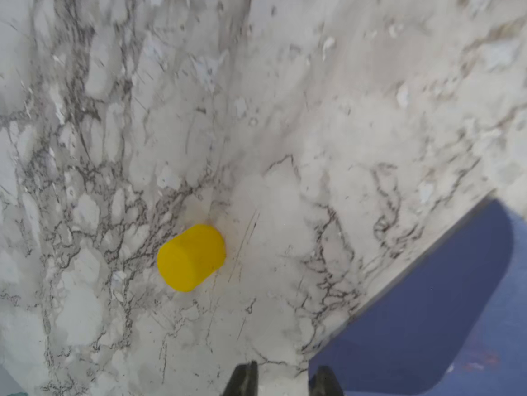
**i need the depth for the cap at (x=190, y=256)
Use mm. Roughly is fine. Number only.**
145

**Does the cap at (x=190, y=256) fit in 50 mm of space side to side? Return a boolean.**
true

